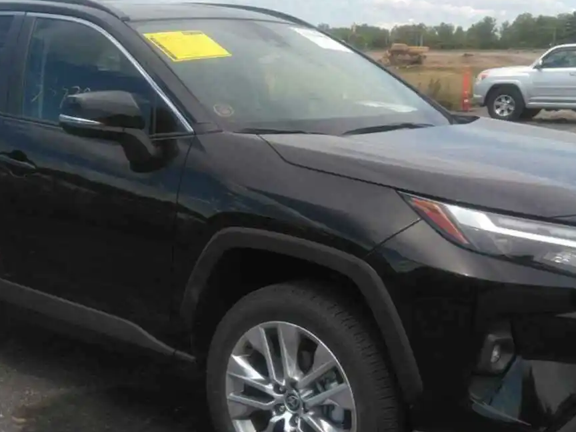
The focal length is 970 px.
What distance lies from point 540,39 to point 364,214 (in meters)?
60.5

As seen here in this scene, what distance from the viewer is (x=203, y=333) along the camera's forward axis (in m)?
3.64

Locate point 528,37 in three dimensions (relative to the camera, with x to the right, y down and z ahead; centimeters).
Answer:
(1455, -1085, 6136)

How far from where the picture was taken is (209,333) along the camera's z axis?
364 centimetres

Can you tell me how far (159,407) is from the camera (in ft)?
14.1

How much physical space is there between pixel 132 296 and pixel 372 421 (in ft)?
3.84

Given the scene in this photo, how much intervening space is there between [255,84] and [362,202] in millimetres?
1054

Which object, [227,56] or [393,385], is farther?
[227,56]

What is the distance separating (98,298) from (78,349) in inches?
47.4

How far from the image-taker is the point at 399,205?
3.08 m

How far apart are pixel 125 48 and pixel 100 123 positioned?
44cm

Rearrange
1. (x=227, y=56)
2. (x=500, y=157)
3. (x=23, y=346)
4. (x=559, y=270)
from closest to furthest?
(x=559, y=270) < (x=500, y=157) < (x=227, y=56) < (x=23, y=346)

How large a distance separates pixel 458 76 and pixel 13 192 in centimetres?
2405

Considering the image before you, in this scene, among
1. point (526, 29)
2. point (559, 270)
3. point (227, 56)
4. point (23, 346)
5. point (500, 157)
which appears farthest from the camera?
point (526, 29)

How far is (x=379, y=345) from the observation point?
3121mm

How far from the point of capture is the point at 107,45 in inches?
158

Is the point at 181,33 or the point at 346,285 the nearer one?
the point at 346,285

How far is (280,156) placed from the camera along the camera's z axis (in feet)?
11.2

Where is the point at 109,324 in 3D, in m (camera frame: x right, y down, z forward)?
(-0.72, 0.44, 3.89)

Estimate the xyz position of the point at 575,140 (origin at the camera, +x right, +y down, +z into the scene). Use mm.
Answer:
(1164, -307, 4106)

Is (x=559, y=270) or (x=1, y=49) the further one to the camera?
(x=1, y=49)

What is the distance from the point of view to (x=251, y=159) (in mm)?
3439

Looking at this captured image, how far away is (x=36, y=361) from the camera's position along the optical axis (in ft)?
15.9
